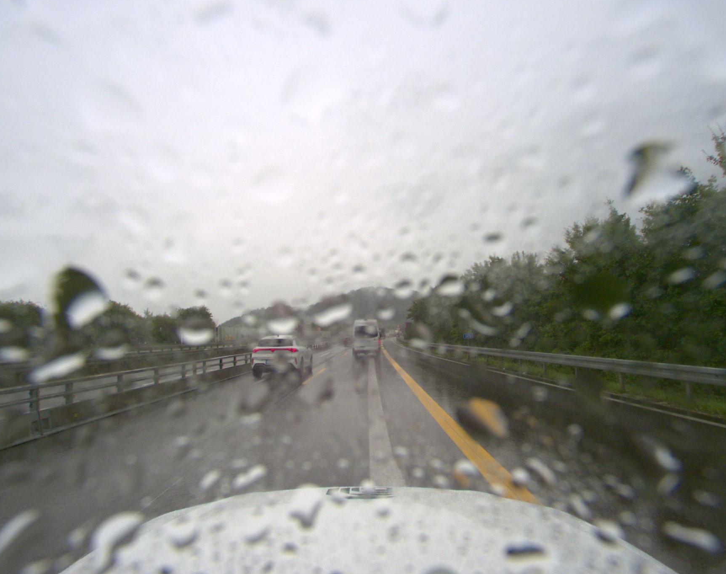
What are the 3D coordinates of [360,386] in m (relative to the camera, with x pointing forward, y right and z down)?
(26.82, -0.22, 6.66)

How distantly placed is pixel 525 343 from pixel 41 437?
2424 cm

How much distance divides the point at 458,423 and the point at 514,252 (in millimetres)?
21878

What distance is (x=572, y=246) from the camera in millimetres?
19675

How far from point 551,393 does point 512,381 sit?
10.3 feet

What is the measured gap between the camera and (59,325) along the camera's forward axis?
47.9 meters

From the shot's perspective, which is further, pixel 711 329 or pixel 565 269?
pixel 565 269

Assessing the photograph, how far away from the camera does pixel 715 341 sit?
38.2 feet

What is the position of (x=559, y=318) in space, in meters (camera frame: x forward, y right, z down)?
(24.21, 11.58, 1.92)

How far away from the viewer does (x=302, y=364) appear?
48.7 feet

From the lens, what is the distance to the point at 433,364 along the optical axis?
23.8 meters

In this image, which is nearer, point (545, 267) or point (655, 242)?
point (655, 242)

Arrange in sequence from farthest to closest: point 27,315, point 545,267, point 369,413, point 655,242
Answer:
point 27,315, point 545,267, point 655,242, point 369,413

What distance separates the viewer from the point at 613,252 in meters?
16.7

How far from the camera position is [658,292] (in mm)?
13813

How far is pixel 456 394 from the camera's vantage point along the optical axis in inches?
907

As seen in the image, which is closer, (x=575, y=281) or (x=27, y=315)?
(x=575, y=281)

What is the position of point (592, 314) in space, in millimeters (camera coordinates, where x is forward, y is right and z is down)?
(17633, 9802, 1226)

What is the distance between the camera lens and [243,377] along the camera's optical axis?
44.9 feet

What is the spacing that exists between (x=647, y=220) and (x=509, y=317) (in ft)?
41.6

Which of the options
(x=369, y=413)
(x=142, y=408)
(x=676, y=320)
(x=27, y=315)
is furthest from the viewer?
(x=27, y=315)

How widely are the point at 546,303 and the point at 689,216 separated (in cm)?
762

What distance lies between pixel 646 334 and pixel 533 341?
955cm
